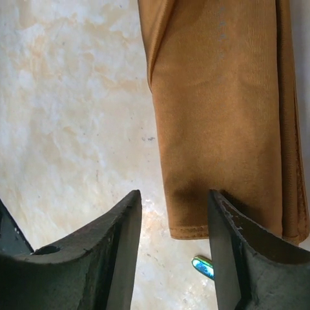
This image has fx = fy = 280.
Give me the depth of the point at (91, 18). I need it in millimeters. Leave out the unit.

216

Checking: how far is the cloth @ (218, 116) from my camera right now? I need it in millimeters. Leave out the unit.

141

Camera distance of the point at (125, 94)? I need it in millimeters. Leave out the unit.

203

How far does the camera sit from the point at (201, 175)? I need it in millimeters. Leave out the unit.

150

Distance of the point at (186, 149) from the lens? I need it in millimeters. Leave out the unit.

154

